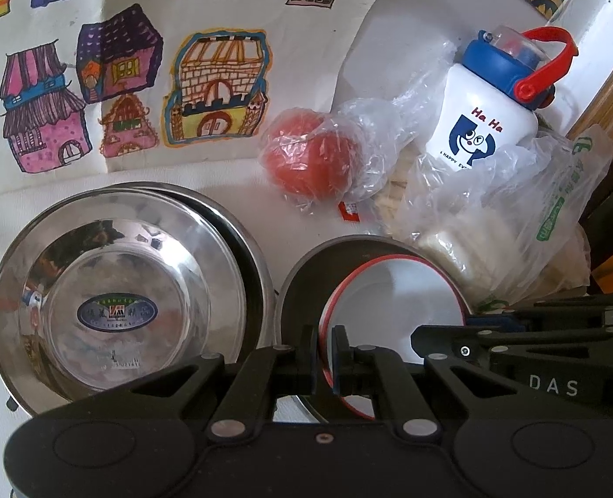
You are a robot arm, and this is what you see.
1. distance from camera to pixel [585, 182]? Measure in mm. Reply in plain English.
Along the camera's viewing axis, pixel [585, 182] is 173 millimeters out.
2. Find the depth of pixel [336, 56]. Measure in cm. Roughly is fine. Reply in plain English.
Pixel [336, 56] has a depth from the camera of 23 centimeters.
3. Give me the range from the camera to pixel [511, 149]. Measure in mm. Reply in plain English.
The range from the camera to pixel [511, 149] is 196 millimeters.
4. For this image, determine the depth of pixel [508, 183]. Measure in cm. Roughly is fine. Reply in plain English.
The estimated depth of pixel [508, 183] from the camera is 20 centimeters.
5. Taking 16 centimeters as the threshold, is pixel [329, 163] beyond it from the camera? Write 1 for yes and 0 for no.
1
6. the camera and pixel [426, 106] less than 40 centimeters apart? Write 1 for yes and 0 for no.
1
